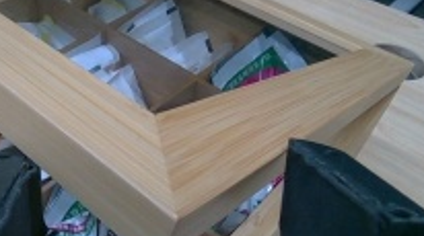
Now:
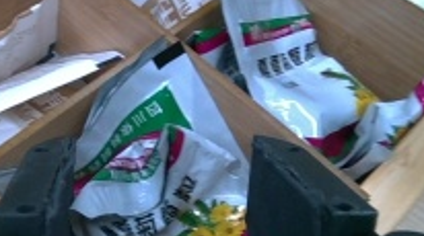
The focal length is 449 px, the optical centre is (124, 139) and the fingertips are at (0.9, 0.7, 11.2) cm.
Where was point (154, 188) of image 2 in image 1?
out of view
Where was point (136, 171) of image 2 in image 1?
[78, 233]
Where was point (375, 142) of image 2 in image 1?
[238, 211]
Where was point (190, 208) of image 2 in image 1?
out of view
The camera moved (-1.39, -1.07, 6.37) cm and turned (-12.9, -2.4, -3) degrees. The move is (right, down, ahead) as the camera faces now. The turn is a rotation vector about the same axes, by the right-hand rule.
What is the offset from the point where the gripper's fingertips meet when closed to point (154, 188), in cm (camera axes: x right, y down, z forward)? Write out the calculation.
In image 1: out of view, so can't triangulate
Depth by eye ≈ 12.1 cm
Right of the camera = (x - centre x) · depth / focal length = (154 - 124) · 12.1 / 449 = 0.8 cm
Down from the camera = (y - centre y) · depth / focal length = (188 - 139) · 12.1 / 449 = 1.3 cm
From the fingertips = (right, down, depth) - fingertips = (0.8, 1.3, 12.1) - (0.9, 0.7, 11.2) = (-0.1, 0.6, 0.9) cm
Between the fingers? maybe
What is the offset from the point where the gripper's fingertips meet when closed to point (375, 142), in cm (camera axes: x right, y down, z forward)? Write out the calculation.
In image 1: (238, 211)
Lens distortion: small
Without the rotation = (238, 211) rotated by (12.9, 2.4, 3) degrees = (256, 116)
Disparity in x = 256 - 375 = -119 px
Pixels from centre = 256 - 124 = 132 px
Depth = (focal length · move right - pixels from centre · move ahead) / disparity = (449 · (-1.39) - 132 · 6.37) / (-119) = (-624.11 - 840.84) / (-119) = -1464.95 / (-119) = 12.3 cm
Right of the camera = (x - centre x) · depth / focal length = (375 - 124) · 12.3 / 449 = 6.9 cm
Down from the camera = (y - centre y) · depth / focal length = (142 - 139) · 12.3 / 449 = 0.1 cm
From the fingertips = (right, down, depth) - fingertips = (6.9, 0.1, 12.3) - (0.9, 0.7, 11.2) = (6.0, -0.6, 1.1) cm
Between the fingers? no
